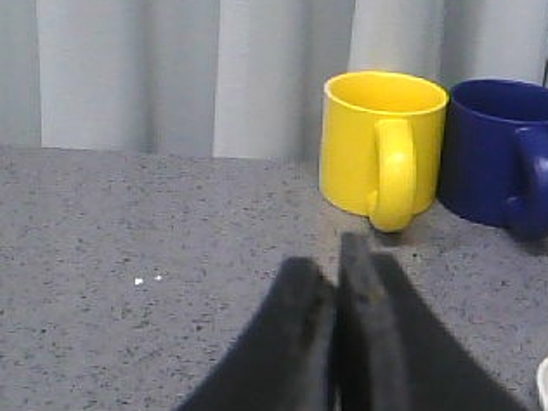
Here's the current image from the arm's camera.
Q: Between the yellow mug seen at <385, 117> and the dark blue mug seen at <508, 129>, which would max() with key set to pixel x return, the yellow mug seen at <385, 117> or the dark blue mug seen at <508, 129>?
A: the dark blue mug
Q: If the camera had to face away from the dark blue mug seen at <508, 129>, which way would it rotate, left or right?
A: left
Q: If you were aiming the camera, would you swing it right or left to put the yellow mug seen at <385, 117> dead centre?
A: right
